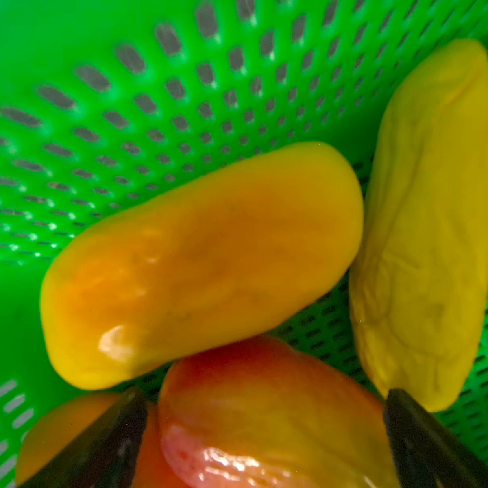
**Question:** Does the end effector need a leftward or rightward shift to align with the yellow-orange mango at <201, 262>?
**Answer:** Left

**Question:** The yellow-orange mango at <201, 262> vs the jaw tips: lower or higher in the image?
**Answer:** Higher

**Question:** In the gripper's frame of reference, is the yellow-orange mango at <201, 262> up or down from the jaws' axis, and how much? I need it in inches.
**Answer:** 1.9 in up

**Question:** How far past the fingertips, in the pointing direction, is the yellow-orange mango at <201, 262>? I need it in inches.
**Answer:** 0.3 in

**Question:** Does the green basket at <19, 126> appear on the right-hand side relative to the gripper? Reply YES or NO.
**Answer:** NO

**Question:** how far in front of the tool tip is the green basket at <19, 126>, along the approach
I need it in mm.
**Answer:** 6 mm

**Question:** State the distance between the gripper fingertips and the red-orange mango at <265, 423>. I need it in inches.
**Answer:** 0.4 in

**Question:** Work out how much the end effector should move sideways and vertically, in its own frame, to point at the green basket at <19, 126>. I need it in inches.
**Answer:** 2.3 in left, 3.2 in up

